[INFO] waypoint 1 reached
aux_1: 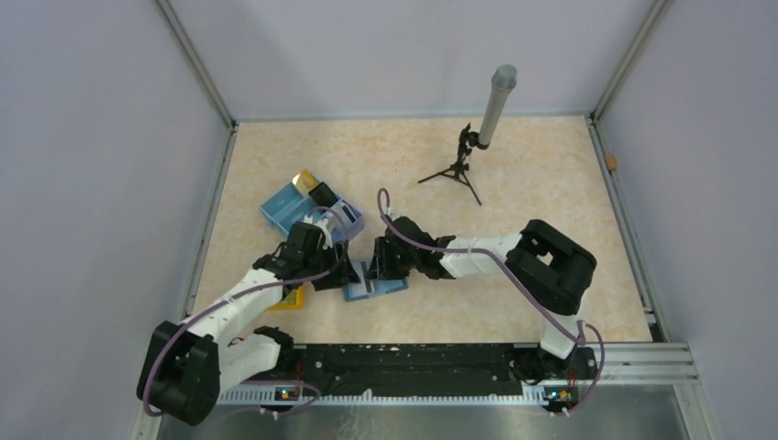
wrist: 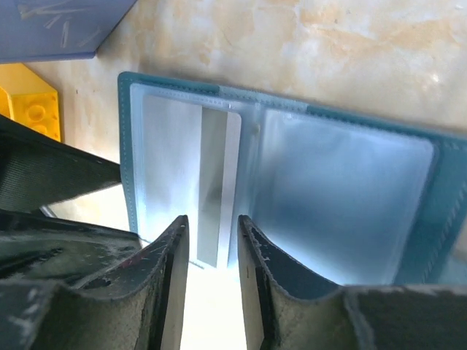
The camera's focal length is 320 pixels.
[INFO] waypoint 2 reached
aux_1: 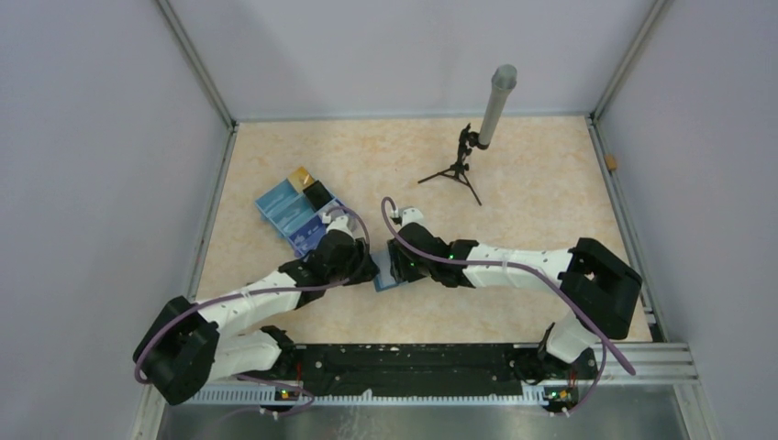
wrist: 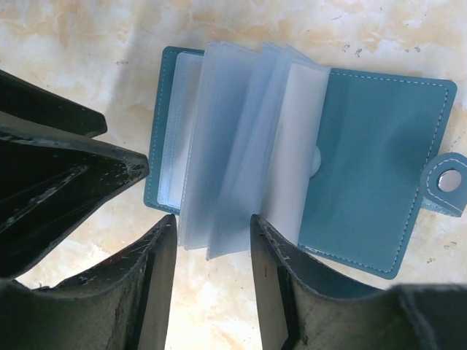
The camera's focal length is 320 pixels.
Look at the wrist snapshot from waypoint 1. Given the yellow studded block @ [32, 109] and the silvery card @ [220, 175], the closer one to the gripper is the silvery card.
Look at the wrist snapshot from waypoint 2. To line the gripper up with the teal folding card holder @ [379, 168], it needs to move 3.3 inches to the right.
